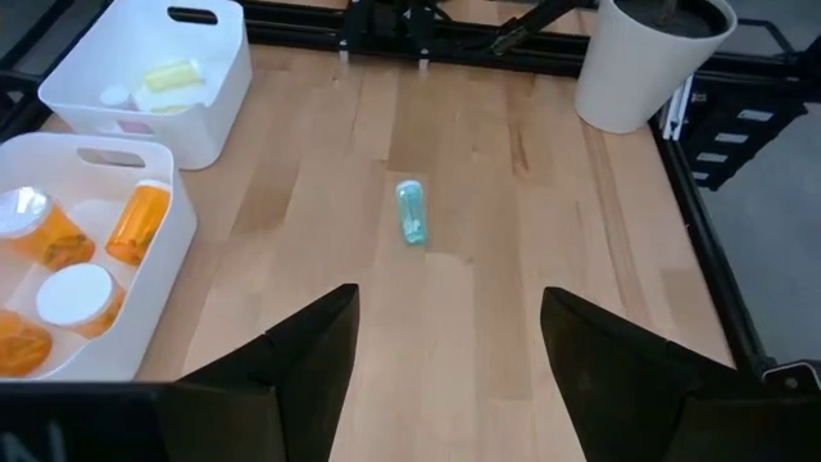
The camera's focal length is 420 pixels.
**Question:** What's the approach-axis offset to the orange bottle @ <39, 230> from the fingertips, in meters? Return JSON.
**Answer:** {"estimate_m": 0.201}

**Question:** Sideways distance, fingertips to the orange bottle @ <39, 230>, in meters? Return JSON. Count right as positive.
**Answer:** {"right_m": -0.300}

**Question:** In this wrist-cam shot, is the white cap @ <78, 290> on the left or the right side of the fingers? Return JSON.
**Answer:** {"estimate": "left"}

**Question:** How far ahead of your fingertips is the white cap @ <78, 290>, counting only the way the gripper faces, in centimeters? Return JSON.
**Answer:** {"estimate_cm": 15.7}

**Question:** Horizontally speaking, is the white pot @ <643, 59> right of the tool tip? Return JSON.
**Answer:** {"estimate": true}

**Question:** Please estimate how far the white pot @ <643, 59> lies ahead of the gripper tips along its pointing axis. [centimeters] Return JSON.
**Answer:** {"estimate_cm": 37.1}

